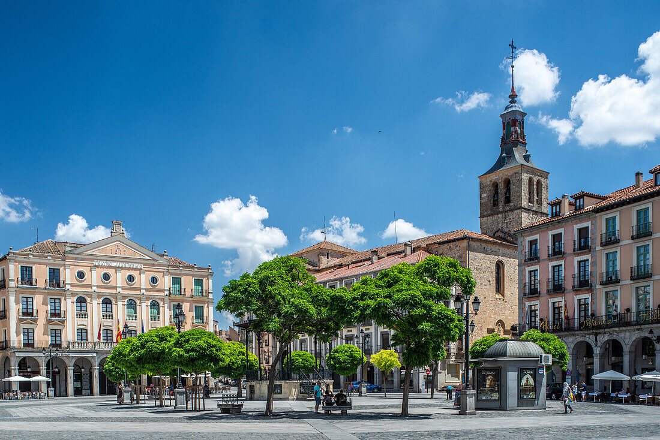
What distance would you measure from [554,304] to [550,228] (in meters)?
5.81

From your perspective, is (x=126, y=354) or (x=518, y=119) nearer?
(x=126, y=354)

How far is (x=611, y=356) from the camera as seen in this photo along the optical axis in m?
47.2

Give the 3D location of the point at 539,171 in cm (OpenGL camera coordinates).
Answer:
(2160, 499, -7188)

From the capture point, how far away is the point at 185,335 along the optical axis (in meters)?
35.3

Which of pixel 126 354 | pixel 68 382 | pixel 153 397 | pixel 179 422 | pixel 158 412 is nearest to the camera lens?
pixel 179 422

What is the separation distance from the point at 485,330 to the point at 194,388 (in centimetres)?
3478

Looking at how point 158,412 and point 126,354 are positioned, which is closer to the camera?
point 158,412

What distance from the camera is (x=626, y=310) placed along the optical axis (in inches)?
1783

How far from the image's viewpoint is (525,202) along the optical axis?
70.1 m

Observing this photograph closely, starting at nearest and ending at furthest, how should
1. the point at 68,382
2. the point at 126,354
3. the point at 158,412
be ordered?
the point at 158,412 < the point at 126,354 < the point at 68,382

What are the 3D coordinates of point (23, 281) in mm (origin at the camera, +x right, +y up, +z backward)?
(-28951, -5813, -65750)

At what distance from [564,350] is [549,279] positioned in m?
11.9

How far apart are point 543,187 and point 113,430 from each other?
58.1 meters

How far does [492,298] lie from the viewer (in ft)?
210

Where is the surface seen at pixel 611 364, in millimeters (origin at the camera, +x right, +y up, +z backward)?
(19020, -9743, -46969)

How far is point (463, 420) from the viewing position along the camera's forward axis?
2658 centimetres

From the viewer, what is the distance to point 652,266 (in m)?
44.2

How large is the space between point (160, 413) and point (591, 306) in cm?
3059

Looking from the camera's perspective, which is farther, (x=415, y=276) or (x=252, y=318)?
(x=252, y=318)

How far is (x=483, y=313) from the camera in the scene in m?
62.8

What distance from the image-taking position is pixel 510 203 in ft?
232

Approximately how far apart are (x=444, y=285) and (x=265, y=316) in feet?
25.0
